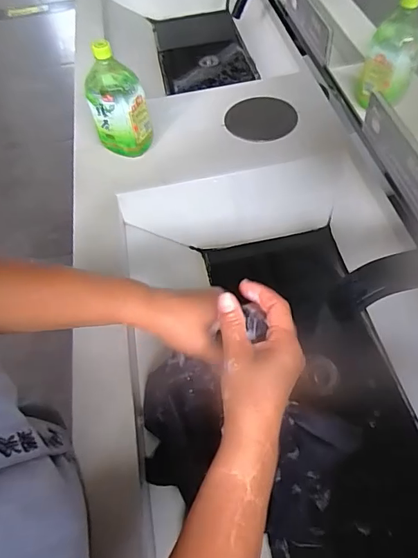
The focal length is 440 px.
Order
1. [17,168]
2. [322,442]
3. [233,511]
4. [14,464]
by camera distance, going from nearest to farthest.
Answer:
[14,464] → [233,511] → [322,442] → [17,168]

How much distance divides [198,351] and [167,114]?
2.089 feet

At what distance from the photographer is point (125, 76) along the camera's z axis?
0.759 m

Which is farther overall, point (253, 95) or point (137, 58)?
point (137, 58)

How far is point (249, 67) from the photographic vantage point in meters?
1.224

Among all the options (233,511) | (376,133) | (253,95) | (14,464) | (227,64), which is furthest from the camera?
(227,64)

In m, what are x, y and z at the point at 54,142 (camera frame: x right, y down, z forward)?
(-0.715, -0.628, 2.011)

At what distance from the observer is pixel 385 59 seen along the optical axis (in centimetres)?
78.9

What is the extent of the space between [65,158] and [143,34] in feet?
3.049

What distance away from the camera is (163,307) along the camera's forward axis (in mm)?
413

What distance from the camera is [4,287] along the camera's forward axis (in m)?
0.396

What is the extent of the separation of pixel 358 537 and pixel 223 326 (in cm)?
38.5

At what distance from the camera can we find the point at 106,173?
80.6cm

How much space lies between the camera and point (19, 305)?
40.1 cm

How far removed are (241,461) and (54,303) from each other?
0.714ft

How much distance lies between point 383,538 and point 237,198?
573 mm

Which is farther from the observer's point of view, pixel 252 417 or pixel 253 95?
pixel 253 95

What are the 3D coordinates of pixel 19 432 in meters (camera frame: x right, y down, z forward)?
(-0.136, 0.110, 0.313)

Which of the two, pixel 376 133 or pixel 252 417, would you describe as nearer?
pixel 252 417

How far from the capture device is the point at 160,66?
123.0 cm

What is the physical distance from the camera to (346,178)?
0.792m

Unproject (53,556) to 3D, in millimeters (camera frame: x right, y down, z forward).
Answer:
(-96, 172, 269)

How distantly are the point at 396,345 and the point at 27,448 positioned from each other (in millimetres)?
619
